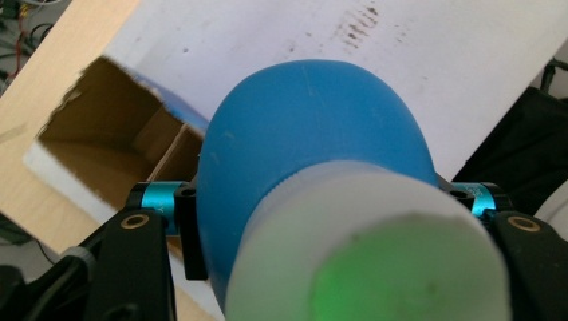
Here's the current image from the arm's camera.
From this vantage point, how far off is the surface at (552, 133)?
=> About 428 mm
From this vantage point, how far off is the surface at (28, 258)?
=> About 1102 mm
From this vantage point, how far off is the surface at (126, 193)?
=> About 289 mm
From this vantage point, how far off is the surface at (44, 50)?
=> About 425 mm
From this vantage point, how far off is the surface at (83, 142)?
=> About 317 mm
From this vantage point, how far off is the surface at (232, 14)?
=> About 406 mm
